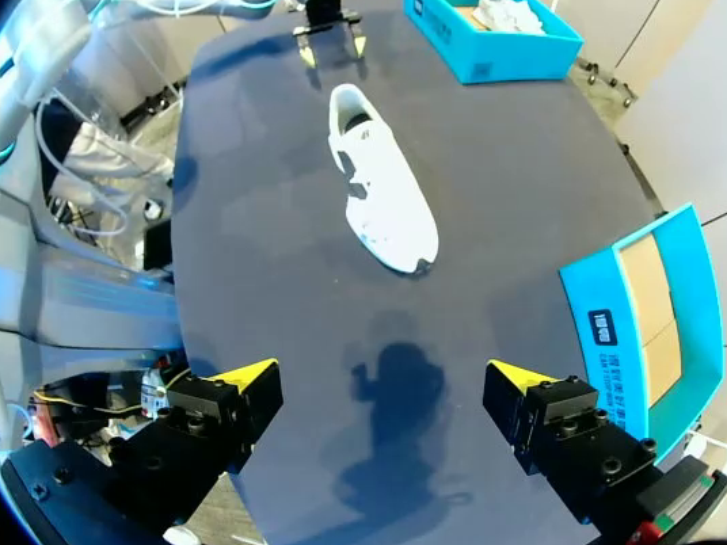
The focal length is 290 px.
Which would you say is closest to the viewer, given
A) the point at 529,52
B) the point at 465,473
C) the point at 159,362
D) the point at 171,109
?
the point at 465,473

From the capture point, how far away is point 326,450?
374mm

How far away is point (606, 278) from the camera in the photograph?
0.268m

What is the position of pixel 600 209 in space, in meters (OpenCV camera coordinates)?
(0.442, -0.115, 0.391)

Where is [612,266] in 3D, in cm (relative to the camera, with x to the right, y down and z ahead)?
(30.5, -0.4, 25.3)

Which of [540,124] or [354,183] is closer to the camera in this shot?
[354,183]

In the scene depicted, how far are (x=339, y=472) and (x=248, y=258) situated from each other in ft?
1.221

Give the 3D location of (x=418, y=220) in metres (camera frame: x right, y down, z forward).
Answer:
(0.071, -0.067, 0.360)

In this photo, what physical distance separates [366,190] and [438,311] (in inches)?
7.71

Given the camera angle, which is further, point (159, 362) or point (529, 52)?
point (159, 362)

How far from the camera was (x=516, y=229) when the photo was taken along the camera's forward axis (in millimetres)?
404

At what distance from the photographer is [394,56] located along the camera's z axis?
1.638 feet

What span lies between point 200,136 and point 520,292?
2.319 feet

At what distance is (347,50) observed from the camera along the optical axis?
51.7 centimetres

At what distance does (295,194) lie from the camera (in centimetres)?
45.4

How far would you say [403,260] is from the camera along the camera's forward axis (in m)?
0.360

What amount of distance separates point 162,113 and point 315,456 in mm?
2532

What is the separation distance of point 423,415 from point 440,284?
0.196 metres

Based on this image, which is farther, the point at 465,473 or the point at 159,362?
the point at 159,362

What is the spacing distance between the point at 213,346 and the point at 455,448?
0.415 meters

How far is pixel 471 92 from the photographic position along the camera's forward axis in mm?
460

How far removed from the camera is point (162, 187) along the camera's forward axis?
144.0 cm

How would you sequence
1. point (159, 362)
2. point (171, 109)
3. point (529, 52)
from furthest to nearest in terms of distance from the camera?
1. point (171, 109)
2. point (159, 362)
3. point (529, 52)
